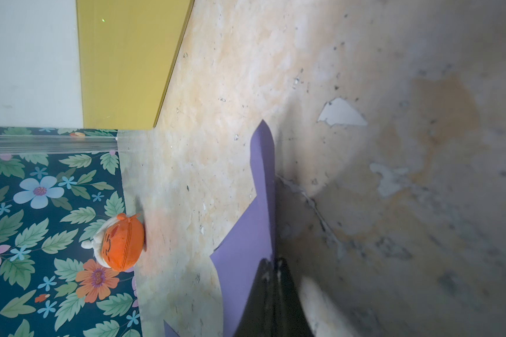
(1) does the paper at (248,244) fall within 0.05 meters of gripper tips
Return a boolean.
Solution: true
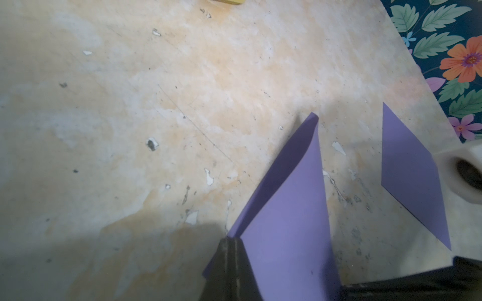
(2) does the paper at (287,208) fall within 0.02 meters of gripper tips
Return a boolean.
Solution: false
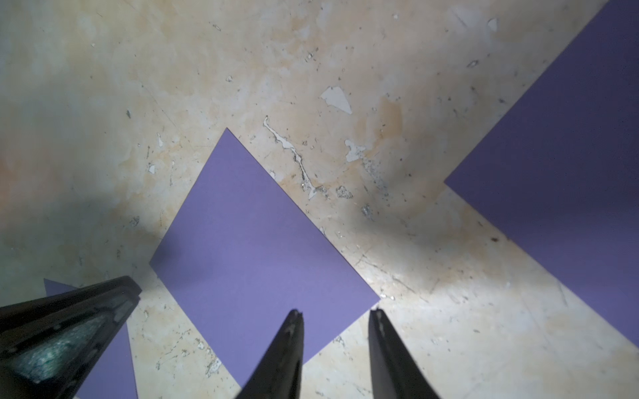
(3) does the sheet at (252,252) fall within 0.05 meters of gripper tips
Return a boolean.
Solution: false
